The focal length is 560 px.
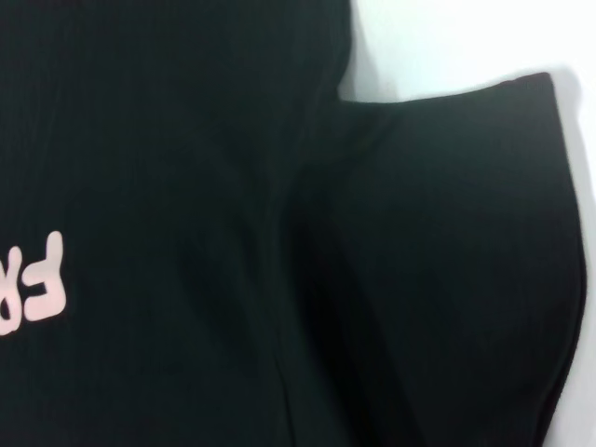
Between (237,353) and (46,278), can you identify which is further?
(46,278)

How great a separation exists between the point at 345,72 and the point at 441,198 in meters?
0.070

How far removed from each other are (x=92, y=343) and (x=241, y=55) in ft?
0.532

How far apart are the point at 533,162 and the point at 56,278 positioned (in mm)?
249

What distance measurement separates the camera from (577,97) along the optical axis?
7.45 inches

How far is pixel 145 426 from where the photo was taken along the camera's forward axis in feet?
0.866

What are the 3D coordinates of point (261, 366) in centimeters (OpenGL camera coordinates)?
(-1.8, -5.9, -23.6)

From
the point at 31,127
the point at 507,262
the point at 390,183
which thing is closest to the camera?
the point at 507,262

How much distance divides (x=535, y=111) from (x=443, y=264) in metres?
0.061

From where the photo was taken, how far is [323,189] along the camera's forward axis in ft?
0.757

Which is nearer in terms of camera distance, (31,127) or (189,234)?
(189,234)

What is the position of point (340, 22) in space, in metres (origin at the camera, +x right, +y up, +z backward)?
(0.016, 0.086, -0.241)

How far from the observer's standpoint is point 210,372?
0.249m

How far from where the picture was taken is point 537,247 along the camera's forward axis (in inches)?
7.39

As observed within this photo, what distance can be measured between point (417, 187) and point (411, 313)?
0.047 meters

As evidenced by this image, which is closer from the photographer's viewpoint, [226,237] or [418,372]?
[418,372]

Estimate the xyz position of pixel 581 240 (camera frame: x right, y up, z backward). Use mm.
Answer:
(89, -5, -182)

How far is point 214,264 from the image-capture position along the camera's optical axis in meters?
0.256

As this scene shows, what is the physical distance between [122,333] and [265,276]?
8.9cm

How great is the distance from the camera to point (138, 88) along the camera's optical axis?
0.300 m

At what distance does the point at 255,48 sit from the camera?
263 mm

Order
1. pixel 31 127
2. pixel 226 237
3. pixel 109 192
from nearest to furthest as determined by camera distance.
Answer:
pixel 226 237, pixel 109 192, pixel 31 127

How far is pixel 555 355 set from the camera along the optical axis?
181 millimetres
